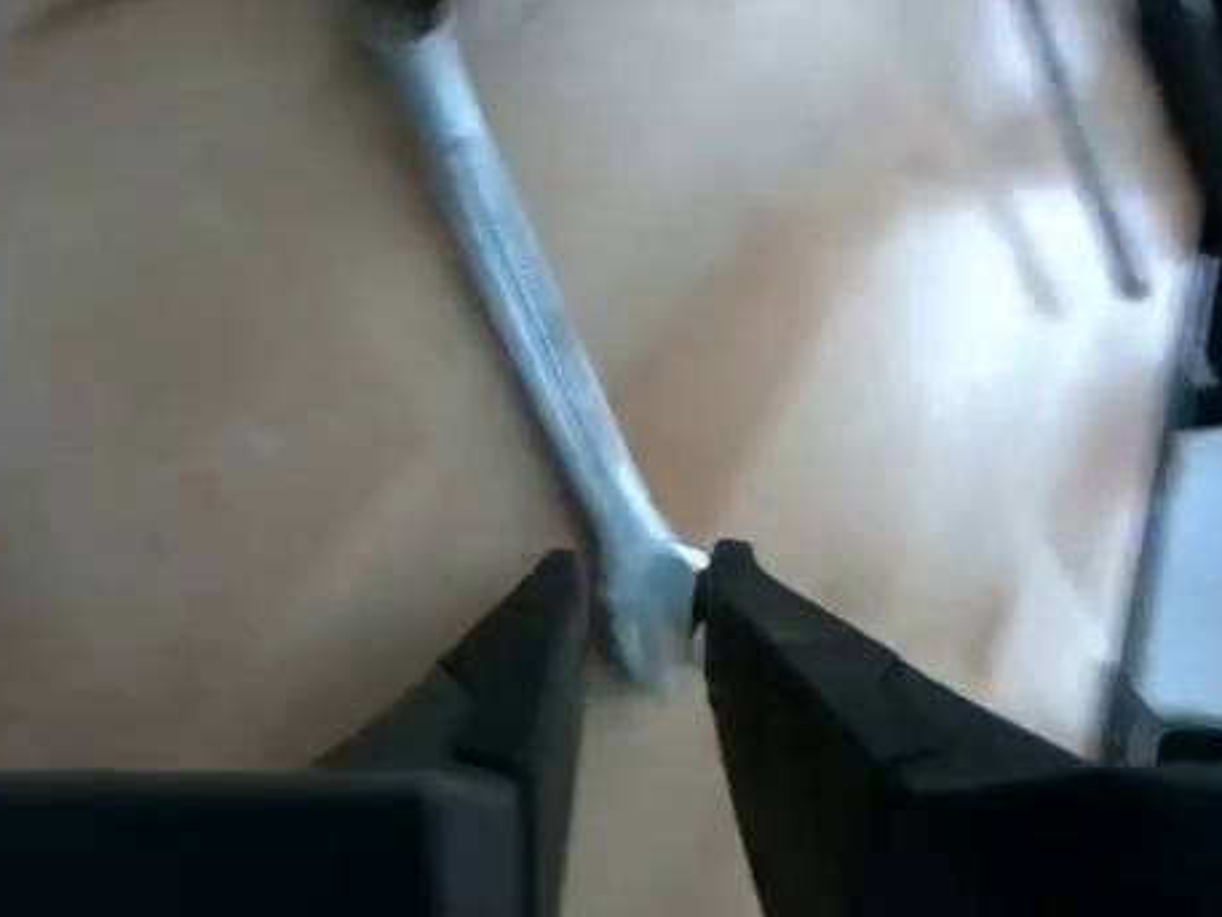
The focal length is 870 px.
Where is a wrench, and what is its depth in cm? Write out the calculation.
Pixel: (645, 565)
Edges: (408, 7), (679, 653)
Size in the image = √((679 - 408)² + (653 - 7)²) = 701 px
Physical size ≈ 10.0 cm
Distance from the camera = focal length · physical size / size in the image = 870 · 10.0 / 701 = 12.4 cm
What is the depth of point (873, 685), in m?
0.070
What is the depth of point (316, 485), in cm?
10.2
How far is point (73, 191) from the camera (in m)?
0.090
